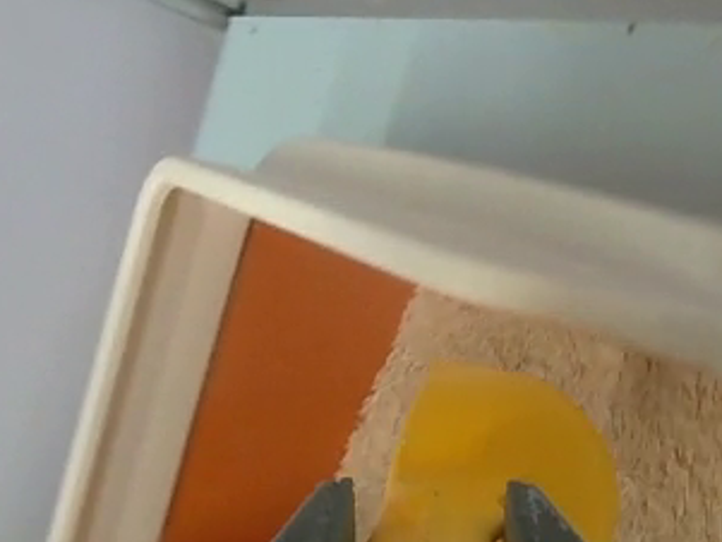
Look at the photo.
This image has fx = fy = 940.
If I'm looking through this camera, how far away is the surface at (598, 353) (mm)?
408 millimeters
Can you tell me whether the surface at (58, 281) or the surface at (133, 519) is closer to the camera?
the surface at (133, 519)
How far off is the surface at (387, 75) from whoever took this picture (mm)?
613 millimeters
